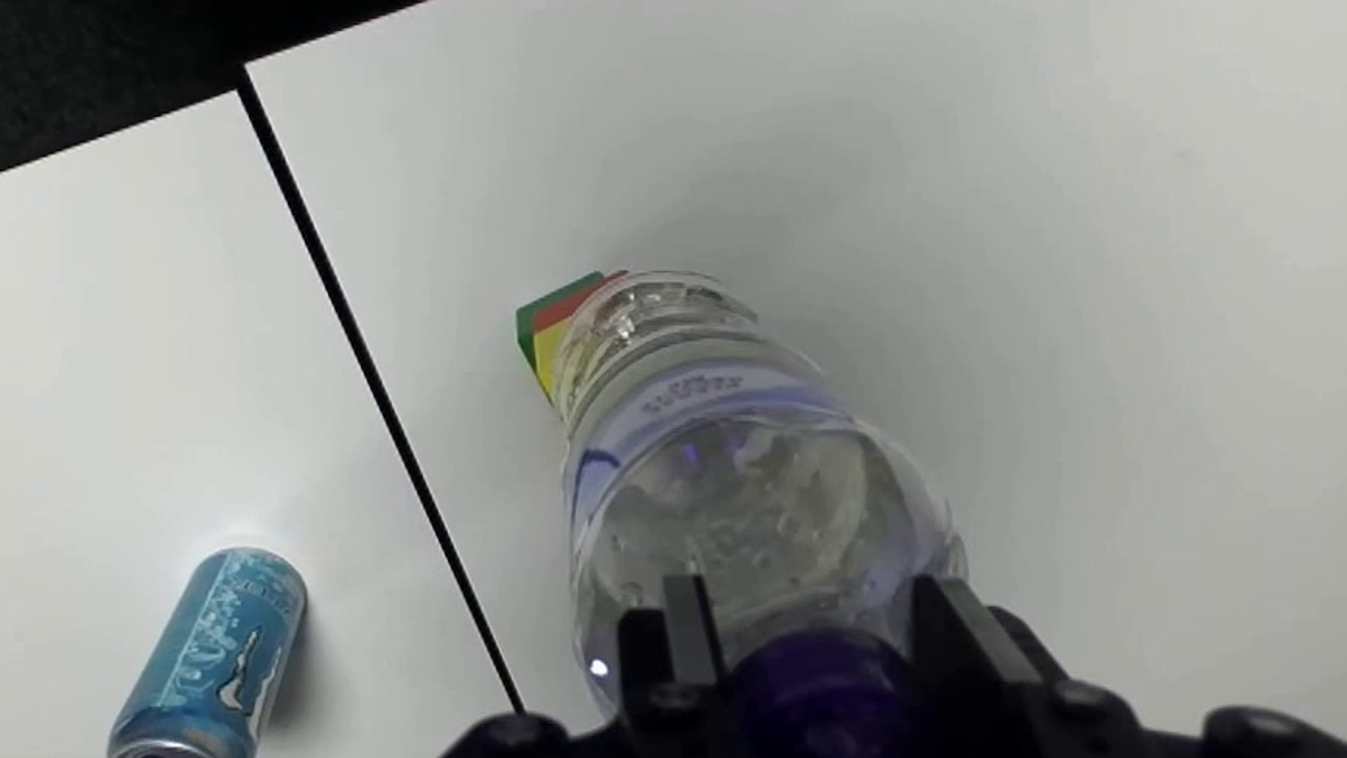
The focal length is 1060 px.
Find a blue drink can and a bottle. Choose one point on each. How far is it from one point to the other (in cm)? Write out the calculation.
Blue drink can: at (202, 696), depth ≈ 49.1 cm
Bottle: at (811, 509), depth ≈ 18.4 cm
Gap in the image plane ≈ 23.6 cm
Depth gap = 49.1 - 18.4 = 30.7 cm
Straight-line distance = √(gap in the image plane² + depth gap²) = √(23.6² + 30.7²) = 38.7 cm
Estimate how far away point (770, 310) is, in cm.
56.8
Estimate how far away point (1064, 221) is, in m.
0.56
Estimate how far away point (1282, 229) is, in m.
0.57
